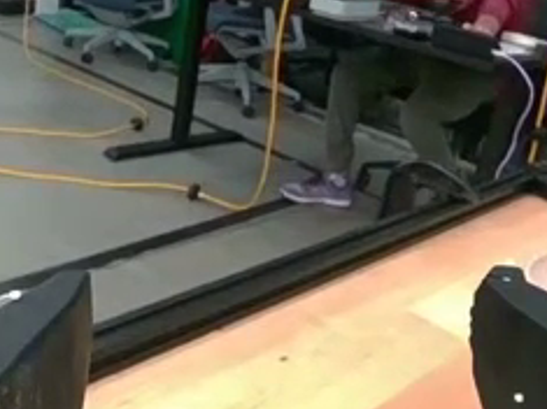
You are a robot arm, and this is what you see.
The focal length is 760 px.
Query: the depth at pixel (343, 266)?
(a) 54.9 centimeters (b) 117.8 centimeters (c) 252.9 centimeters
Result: (a) 54.9 centimeters
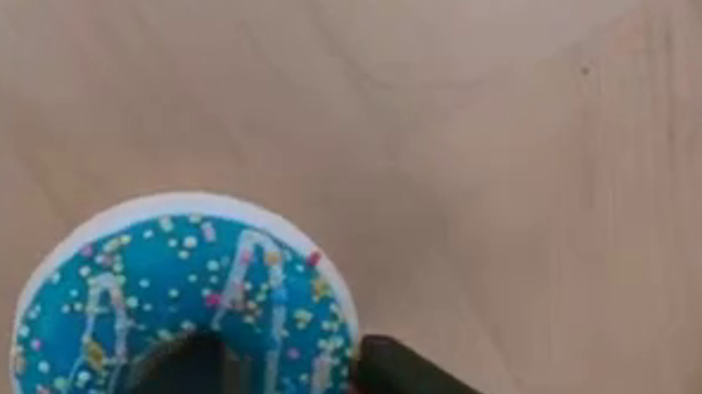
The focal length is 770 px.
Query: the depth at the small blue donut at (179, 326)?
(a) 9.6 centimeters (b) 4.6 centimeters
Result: (a) 9.6 centimeters
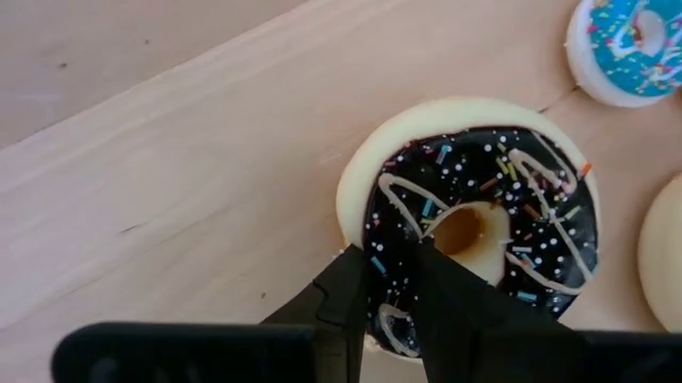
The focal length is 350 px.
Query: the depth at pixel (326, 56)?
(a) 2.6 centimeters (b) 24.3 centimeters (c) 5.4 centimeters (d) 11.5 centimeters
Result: (d) 11.5 centimeters
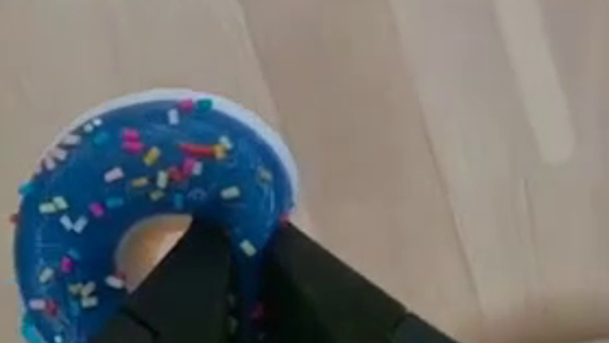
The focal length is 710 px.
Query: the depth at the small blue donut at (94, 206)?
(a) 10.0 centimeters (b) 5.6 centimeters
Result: (a) 10.0 centimeters
